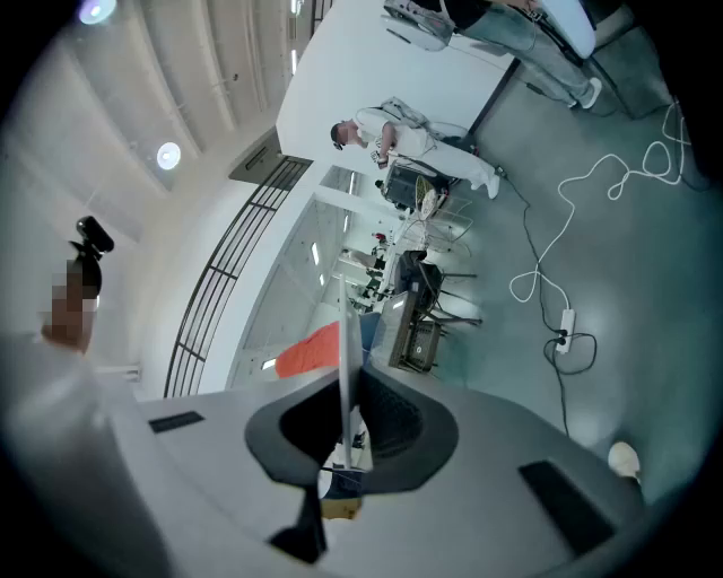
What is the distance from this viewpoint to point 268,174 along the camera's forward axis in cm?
312.4

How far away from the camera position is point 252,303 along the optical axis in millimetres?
2450

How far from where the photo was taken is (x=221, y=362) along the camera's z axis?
2.197m

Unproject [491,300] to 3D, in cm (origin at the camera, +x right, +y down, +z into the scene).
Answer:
(99.7, 11.0, 110.7)

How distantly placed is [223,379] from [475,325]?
356.6 cm

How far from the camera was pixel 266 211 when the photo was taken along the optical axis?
2.934m

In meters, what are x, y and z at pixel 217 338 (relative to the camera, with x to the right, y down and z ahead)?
(-2.377, 0.856, 2.252)

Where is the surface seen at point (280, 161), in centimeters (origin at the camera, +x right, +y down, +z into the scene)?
(-185.4, -287.7, 318.2)

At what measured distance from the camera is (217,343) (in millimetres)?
2238

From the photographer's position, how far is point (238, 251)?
2.731 m

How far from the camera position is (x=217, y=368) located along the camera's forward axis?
2163 mm

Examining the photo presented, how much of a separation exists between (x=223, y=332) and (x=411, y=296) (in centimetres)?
293.9

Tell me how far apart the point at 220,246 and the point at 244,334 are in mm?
1745

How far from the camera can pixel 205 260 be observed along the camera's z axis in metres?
2.552

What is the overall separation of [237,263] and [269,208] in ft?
4.066

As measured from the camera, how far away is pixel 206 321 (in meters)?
2.419
